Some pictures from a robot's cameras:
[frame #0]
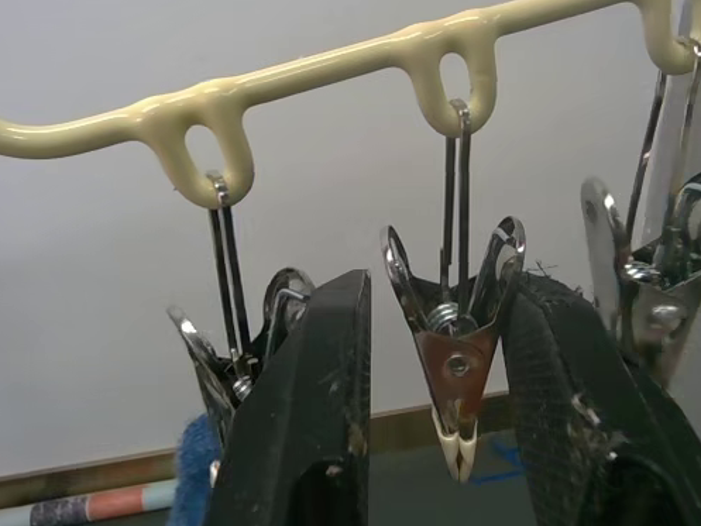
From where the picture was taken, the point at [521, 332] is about 8.5 centimetres away.
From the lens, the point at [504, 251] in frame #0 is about 9.4 centimetres away.
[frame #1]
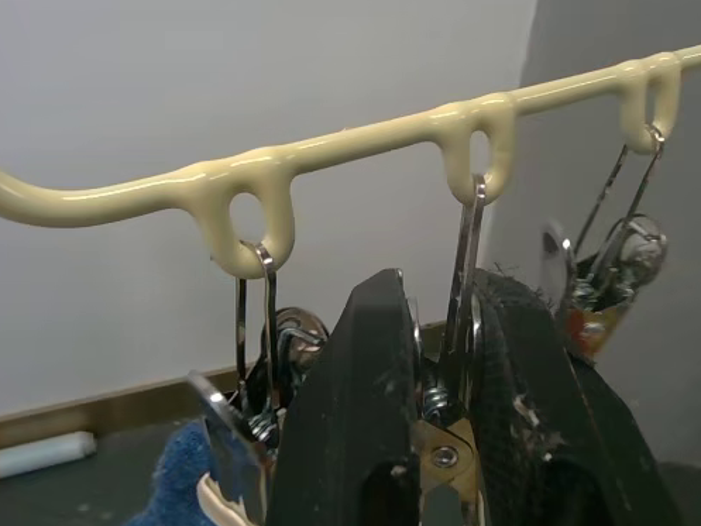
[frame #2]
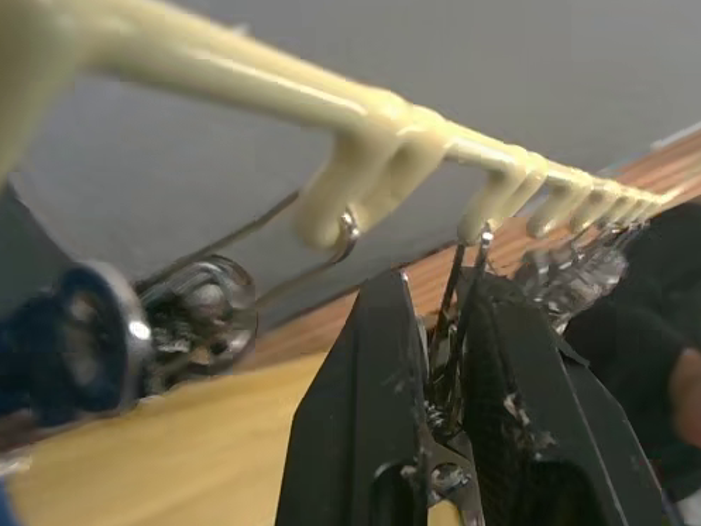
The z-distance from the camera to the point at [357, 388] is 6.6 centimetres.
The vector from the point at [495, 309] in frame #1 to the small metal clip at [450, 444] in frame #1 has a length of 3.0 centimetres.
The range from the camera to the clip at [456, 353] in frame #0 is 10.0 centimetres.
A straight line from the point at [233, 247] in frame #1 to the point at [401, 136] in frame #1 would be 3.5 centimetres long.
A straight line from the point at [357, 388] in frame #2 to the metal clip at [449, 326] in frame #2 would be 2.5 centimetres long.
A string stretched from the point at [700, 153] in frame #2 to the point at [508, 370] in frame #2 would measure 40.7 centimetres.
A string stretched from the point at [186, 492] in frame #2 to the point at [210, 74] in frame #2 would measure 29.7 centimetres.
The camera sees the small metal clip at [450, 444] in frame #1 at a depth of 9.6 centimetres.
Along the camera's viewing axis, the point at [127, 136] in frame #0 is 10.5 centimetres out.
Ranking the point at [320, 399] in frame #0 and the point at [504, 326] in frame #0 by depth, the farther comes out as the point at [504, 326] in frame #0.
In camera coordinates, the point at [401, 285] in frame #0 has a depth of 10.8 centimetres.
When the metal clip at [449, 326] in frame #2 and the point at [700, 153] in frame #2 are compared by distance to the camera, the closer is the metal clip at [449, 326] in frame #2.
